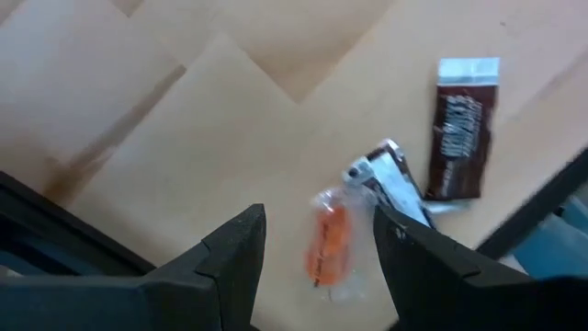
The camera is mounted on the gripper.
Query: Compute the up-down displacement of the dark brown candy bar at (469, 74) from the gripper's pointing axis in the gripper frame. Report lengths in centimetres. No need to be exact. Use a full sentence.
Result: In end-effector coordinates, the vertical delta from the gripper's pointing axis to the dark brown candy bar is 5 cm up.
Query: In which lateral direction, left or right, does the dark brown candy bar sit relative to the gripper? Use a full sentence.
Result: To line up with the dark brown candy bar, the gripper must shift right.
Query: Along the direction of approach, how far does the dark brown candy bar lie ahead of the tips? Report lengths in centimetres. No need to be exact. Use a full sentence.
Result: Along the tool axis, the dark brown candy bar sits beyond the tool tip by 5 cm.
